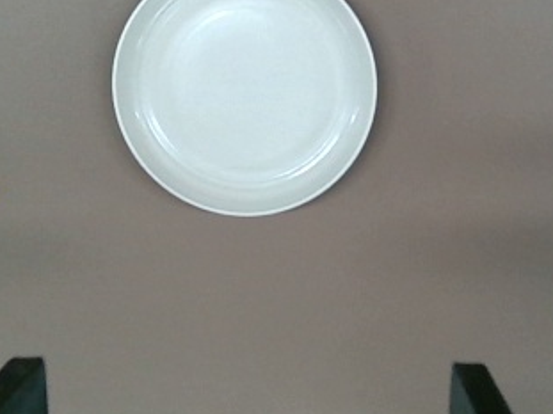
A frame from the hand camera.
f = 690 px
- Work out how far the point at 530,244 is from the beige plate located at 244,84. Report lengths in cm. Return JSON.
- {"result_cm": 26.5}
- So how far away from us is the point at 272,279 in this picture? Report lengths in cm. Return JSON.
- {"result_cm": 58.3}
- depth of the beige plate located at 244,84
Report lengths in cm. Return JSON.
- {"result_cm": 53.0}
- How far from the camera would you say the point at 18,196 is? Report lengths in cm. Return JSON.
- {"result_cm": 57.6}
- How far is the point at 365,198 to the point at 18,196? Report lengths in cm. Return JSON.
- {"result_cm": 28.5}
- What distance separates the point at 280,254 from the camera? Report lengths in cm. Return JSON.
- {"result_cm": 57.6}
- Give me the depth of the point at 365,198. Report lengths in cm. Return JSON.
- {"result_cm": 55.6}
